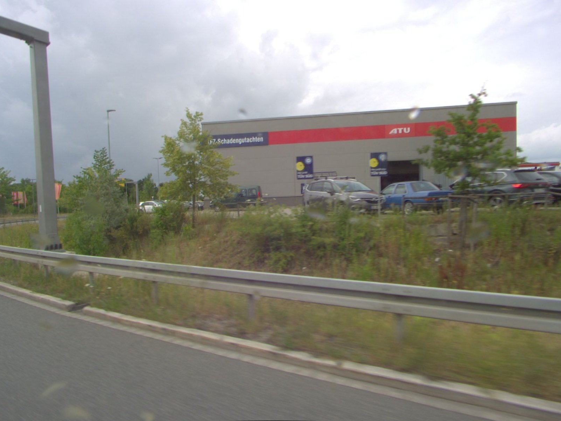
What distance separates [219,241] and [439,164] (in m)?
7.84

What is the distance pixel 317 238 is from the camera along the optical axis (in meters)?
10.6

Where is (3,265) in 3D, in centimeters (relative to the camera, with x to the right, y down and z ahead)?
(-784, 151, 954)

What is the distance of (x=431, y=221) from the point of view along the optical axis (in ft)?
38.7

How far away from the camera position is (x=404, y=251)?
9.99 metres

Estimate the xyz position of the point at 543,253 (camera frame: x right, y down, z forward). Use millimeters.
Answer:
(7527, 1184, 10020)

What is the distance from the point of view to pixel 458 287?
9482 mm

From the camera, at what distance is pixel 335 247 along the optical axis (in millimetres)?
11225

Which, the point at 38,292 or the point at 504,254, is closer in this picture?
the point at 38,292

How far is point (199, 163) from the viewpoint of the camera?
14.9 metres

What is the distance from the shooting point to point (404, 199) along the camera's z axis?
40.1 ft

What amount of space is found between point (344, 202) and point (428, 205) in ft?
10.2

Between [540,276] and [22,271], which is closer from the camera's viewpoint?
[22,271]

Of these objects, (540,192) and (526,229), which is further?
(540,192)

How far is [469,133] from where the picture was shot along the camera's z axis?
414 inches

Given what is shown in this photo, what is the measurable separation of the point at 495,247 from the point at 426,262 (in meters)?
3.01

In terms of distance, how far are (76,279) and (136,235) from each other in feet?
36.3

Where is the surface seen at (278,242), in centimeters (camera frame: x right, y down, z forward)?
(-5, 97, 1084)

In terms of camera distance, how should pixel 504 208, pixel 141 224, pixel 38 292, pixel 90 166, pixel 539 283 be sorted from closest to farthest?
pixel 38 292 < pixel 539 283 < pixel 504 208 < pixel 141 224 < pixel 90 166

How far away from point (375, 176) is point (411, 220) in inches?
74.8

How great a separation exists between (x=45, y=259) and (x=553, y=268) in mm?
13142

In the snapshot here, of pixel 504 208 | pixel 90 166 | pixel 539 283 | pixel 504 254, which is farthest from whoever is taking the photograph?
pixel 90 166

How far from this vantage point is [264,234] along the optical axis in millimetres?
10798
